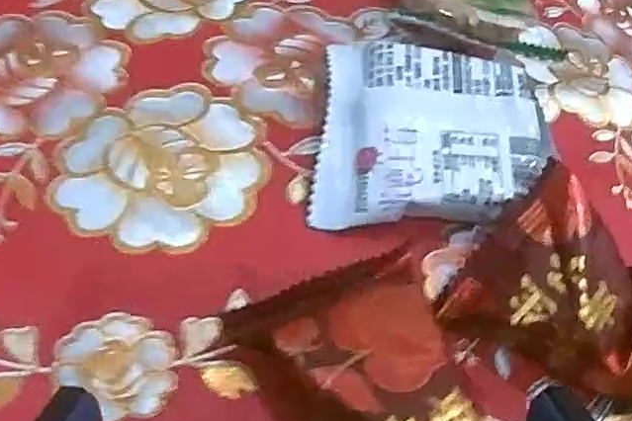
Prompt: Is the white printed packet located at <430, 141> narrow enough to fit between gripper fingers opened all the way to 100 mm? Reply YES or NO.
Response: YES

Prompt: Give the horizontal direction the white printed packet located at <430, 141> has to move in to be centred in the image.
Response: left

